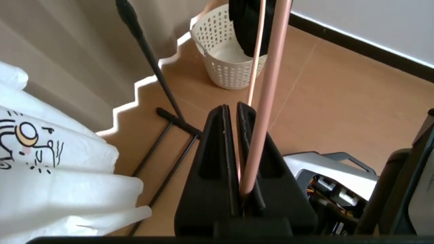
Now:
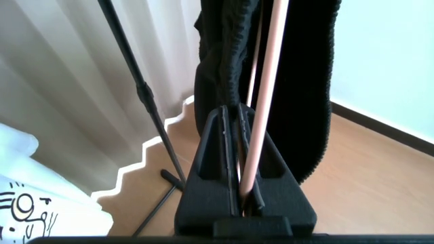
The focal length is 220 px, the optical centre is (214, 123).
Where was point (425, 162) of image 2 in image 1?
[413, 85]
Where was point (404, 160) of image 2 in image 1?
[393, 85]
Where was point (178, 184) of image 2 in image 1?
[174, 121]
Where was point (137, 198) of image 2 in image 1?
[136, 136]
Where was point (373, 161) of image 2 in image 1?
[364, 87]
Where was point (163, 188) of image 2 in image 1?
[161, 125]
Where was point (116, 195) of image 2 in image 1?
[115, 133]
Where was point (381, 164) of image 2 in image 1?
[371, 90]
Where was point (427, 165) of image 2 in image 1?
[415, 87]
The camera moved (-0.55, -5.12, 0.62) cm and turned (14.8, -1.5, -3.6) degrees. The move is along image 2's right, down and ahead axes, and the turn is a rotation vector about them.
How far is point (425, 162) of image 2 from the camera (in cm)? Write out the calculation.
In image 1: (413, 85)
Lens distortion: too large to triangulate
Depth ≈ 136.8 cm
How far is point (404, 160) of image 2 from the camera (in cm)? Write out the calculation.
In image 1: (393, 85)
Lens distortion: too large to triangulate
Depth ≈ 138.2 cm
